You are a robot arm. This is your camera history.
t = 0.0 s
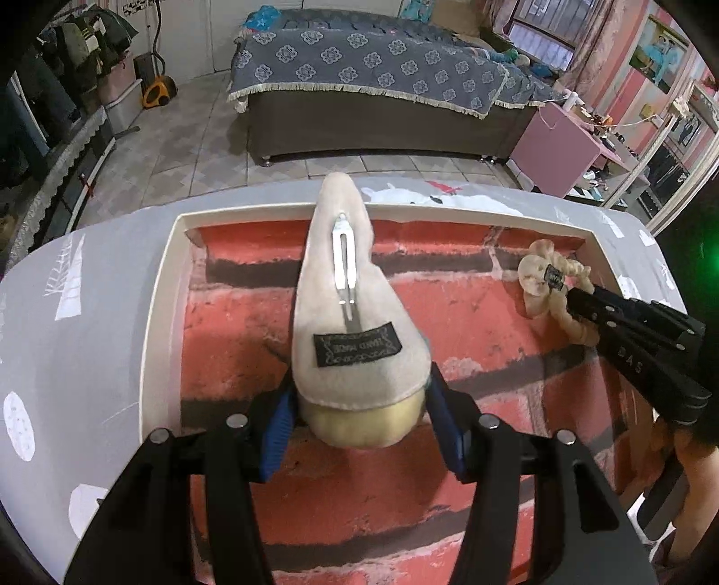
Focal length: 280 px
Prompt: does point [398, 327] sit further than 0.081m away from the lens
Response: yep

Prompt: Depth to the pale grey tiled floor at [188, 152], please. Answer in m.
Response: 1.268m

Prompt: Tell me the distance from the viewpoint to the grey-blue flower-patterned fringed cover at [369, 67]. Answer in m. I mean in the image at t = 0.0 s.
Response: 0.881m

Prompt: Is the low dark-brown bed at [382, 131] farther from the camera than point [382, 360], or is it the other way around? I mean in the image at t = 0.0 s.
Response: the low dark-brown bed at [382, 131]

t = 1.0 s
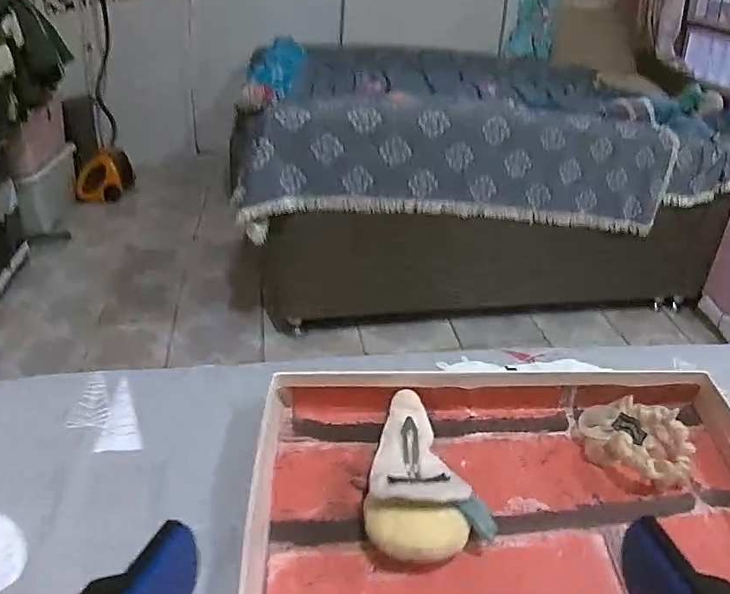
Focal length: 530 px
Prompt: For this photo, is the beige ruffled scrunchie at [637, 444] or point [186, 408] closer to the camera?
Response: the beige ruffled scrunchie at [637, 444]

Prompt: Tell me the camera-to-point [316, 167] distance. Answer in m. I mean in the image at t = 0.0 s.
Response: 1.310m

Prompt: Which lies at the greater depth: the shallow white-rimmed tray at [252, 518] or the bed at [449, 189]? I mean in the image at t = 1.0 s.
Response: the bed

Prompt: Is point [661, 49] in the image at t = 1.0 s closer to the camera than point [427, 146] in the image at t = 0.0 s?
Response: nope

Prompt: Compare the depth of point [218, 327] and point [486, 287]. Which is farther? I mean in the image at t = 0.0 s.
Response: point [486, 287]

